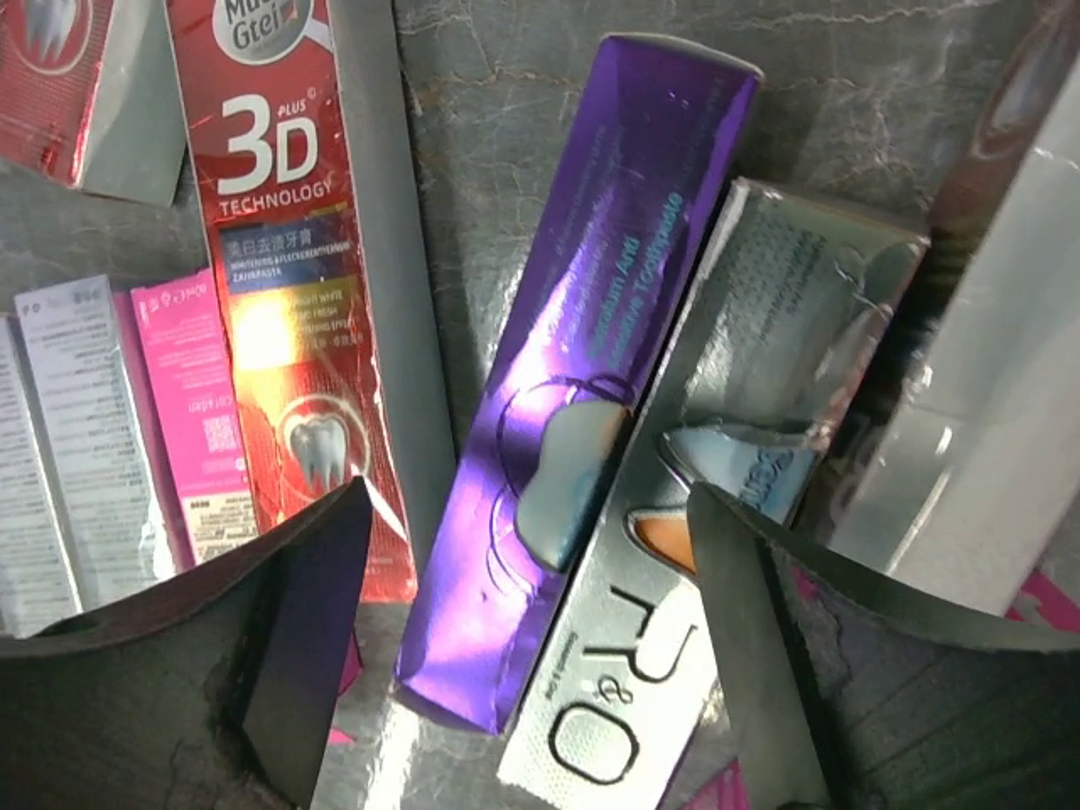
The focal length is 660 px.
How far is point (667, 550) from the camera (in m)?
0.176
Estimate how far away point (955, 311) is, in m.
0.134
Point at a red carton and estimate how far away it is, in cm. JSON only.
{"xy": [291, 91], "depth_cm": 19.0}
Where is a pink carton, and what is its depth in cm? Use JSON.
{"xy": [181, 329], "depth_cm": 22.1}
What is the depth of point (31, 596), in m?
0.254
